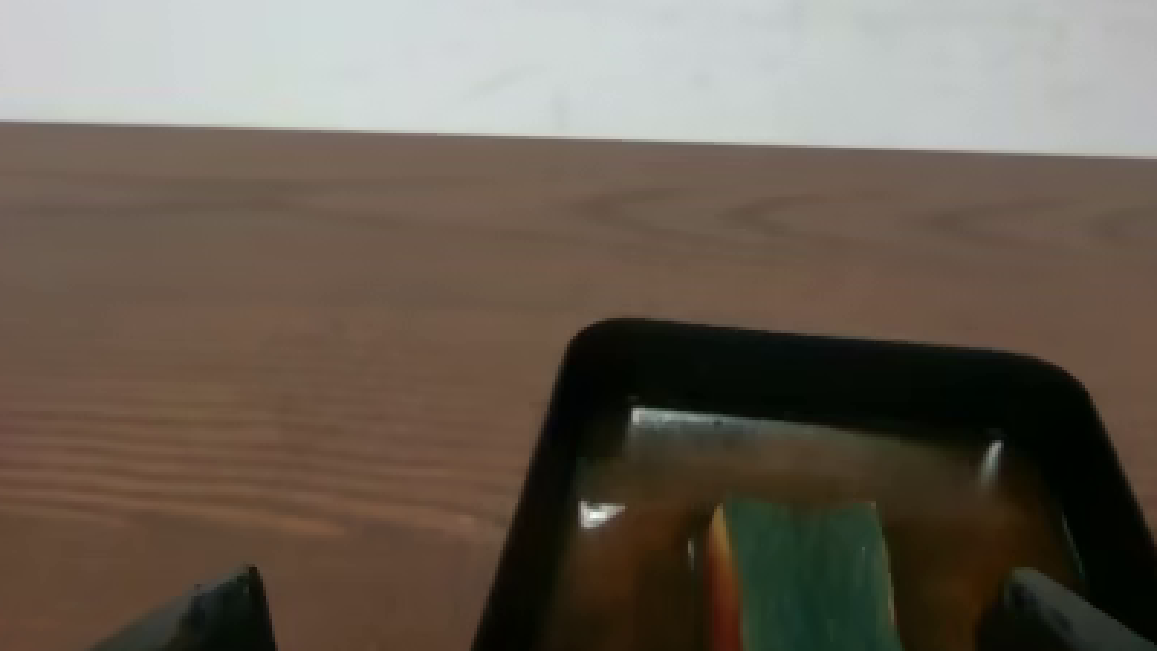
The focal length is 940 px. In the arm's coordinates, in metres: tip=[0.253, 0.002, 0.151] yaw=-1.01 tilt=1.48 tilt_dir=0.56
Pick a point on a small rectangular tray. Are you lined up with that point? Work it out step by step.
Small rectangular tray: at (701, 412)
Going straight down, the gripper lands: below the picture
Error right in the picture ≈ 0.033 m
Error up in the picture ≈ 0.225 m
Picture right, in the arm's axes = (cos(yaw), sin(yaw)) = (cos(-1.01), sin(-1.01)) = (0.532, -0.847)
Picture up, in the arm's axes = (-sin(yaw), cos(yaw)) = (0.847, 0.532)
Move = error right · picture right + error up · picture up = 0.033 · (0.532, -0.847) + 0.225 · (0.847, 0.532) = (0.208, 0.092) m
New position = tip + move = (0.253, 0.002) + (0.208, 0.092) = (0.461, 0.094) m
Distance to move = √(0.208² + 0.092²) = 0.227 m
Lined up (within 0.02 m)? 0.227 ≥ 0.02, so no
